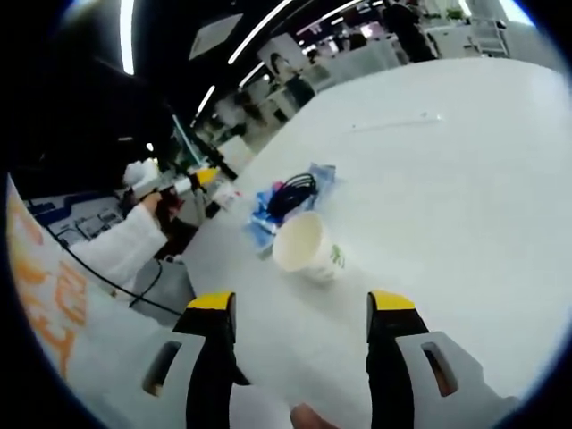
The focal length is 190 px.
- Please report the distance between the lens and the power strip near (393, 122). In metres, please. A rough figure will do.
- 0.36 m
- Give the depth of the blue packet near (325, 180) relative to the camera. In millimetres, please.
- 349 mm
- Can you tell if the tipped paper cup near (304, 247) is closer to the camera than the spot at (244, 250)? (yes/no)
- Yes
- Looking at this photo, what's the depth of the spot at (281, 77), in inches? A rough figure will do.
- 116 in
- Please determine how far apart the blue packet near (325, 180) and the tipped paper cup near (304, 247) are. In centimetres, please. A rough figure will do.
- 17 cm
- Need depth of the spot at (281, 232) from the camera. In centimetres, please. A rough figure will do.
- 22 cm
